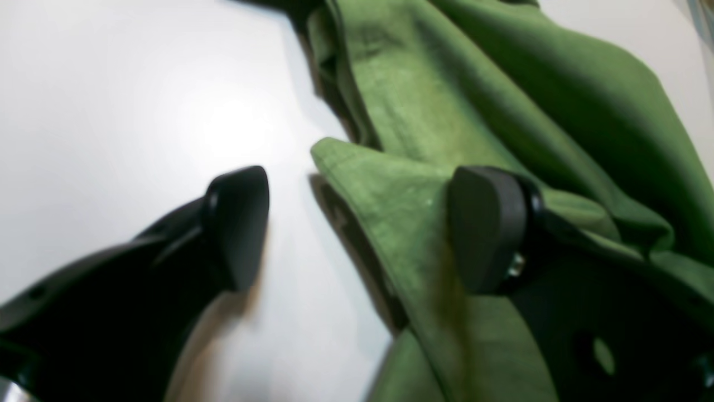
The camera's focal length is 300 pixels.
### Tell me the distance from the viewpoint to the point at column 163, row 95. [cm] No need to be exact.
13 centimetres from the camera.

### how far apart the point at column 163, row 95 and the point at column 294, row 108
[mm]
They're about 55 millimetres apart.

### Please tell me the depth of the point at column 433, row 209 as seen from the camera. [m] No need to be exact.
The camera is 0.11 metres from the point at column 433, row 209.

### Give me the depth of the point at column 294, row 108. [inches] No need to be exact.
Its depth is about 6 inches.

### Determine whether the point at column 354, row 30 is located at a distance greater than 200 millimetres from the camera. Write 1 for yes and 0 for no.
0

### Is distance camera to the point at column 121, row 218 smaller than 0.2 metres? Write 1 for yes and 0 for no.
1

